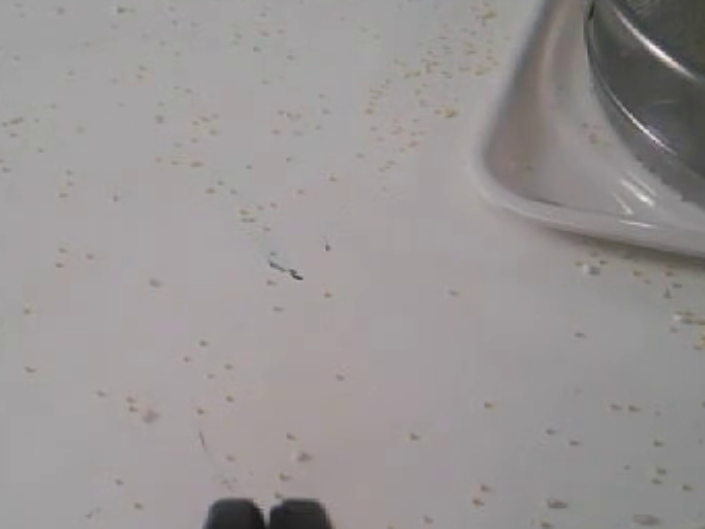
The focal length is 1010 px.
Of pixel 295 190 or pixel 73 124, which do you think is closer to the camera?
pixel 295 190

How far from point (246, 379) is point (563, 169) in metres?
0.13

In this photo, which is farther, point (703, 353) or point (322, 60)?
point (322, 60)

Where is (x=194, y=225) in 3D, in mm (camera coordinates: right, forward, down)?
(-53, 341, -13)

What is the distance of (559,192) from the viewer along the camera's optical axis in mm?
344

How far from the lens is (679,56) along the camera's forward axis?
1.024 feet

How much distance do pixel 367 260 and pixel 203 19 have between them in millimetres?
162

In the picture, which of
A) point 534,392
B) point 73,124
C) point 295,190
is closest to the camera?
point 534,392

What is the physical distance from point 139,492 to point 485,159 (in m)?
0.16

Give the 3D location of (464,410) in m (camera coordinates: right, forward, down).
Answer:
(0.031, 0.286, 0.041)

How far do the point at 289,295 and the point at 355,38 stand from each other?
0.14 metres

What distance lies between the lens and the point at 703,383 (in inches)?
11.49

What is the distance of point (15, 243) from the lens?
1.105 ft

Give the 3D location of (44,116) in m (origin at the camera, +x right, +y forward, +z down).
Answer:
(-0.120, 0.388, -0.058)

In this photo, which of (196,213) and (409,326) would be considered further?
(196,213)

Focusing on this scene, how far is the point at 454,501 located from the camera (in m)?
0.27

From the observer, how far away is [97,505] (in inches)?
10.38

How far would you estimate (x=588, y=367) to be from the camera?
297mm

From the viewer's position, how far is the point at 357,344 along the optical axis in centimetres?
30.3

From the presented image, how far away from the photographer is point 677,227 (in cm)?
31.9

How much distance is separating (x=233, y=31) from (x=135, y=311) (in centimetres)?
15.9

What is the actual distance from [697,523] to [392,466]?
7.6 cm

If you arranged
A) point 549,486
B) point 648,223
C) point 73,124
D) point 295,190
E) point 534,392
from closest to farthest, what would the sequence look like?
point 549,486
point 534,392
point 648,223
point 295,190
point 73,124
